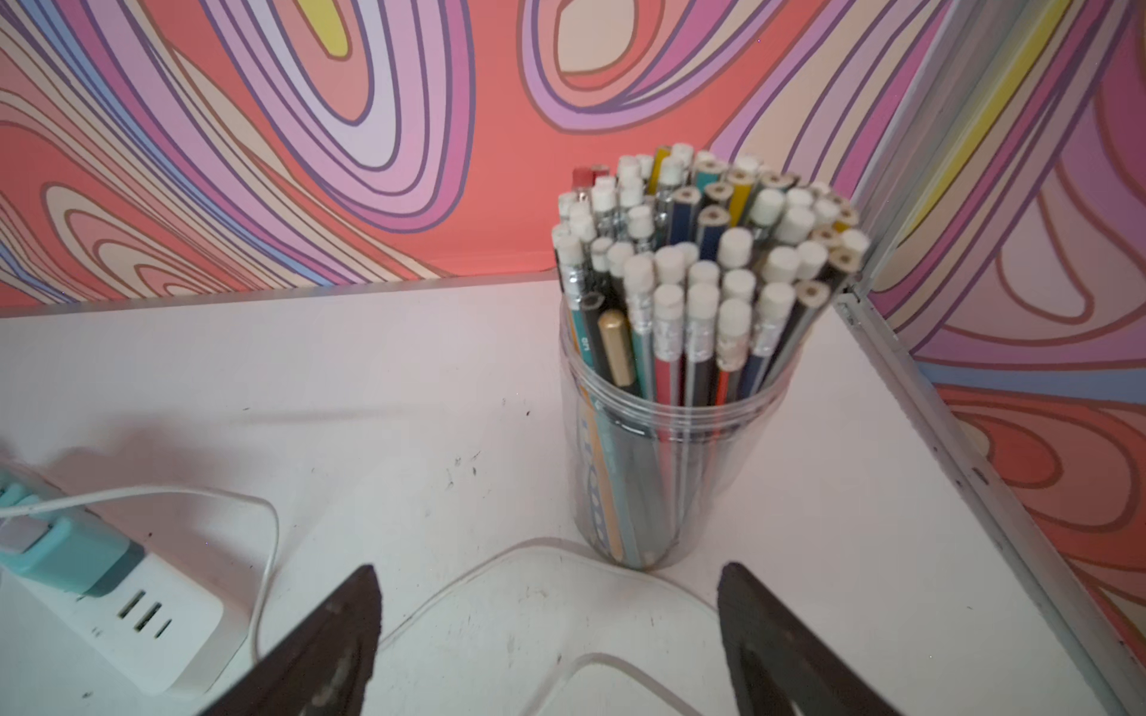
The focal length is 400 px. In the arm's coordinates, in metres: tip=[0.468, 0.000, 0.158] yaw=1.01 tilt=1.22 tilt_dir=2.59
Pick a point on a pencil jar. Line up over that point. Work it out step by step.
Pencil jar: pixel (669, 435)
Where the gripper would land: (567, 678)
Offset right in the picture ≈ 0.036 m
Offset up in the picture ≈ 0.041 m
Picture right, in the arm's axes = (cos(yaw), sin(yaw)) = (cos(1.01), sin(1.01)) = (0.532, 0.847)
Picture up, in the arm's axes = (-sin(yaw), cos(yaw)) = (-0.847, 0.532)
Move = offset right × picture right + offset up × picture up = 0.036 × (0.532, 0.847) + 0.041 × (-0.847, 0.532) = (-0.016, 0.052) m
Target = tip + move = (0.468, 0.000) + (-0.016, 0.052) = (0.452, 0.052) m
Length of the move = √((-0.016)² + 0.052²) = 0.054 m
Lined up already (within 0.02 m)? 0.054 ≥ 0.02, so no
